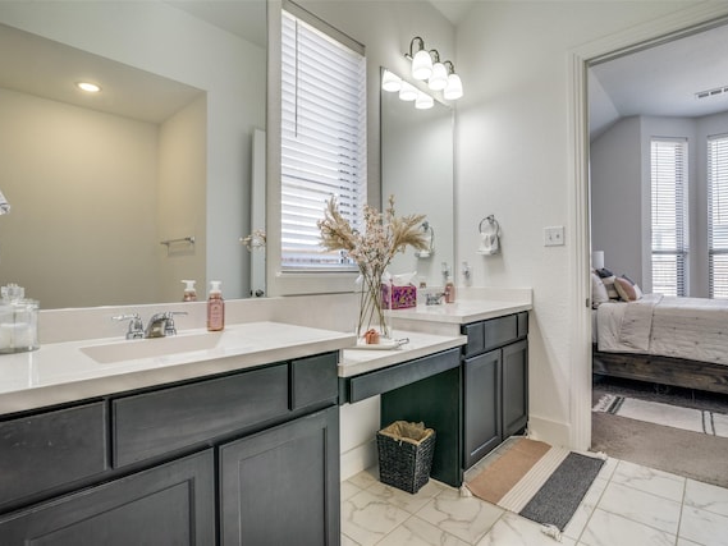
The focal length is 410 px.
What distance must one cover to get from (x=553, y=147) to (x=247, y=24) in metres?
1.75

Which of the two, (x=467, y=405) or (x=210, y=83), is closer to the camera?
(x=210, y=83)

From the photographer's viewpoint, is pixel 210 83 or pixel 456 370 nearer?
pixel 210 83

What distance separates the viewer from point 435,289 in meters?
2.61

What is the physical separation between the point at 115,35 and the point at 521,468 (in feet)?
8.15

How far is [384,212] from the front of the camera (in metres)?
2.14

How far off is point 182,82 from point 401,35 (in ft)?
4.69

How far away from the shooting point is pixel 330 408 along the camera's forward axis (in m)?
1.22

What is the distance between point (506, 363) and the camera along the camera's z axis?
2.20m

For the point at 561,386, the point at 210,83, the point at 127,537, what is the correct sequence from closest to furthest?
the point at 127,537 < the point at 210,83 < the point at 561,386

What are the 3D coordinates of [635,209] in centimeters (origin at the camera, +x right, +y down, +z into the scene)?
(357, -84, 535)

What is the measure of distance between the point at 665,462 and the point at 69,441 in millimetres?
2617

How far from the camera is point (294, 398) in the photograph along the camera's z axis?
1110 mm

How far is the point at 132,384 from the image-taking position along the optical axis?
2.68ft

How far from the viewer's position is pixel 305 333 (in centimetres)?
132

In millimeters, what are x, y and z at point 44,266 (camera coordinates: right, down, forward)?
(-920, -18, 1190)

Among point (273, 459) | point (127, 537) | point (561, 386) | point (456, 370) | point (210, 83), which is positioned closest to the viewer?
point (127, 537)

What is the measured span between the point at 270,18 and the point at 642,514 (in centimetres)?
259

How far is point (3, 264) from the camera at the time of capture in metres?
1.13

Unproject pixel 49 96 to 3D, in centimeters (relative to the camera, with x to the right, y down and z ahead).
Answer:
(-91, -51, 120)

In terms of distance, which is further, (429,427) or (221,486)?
(429,427)

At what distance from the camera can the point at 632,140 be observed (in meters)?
5.37

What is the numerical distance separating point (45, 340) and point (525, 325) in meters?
2.24
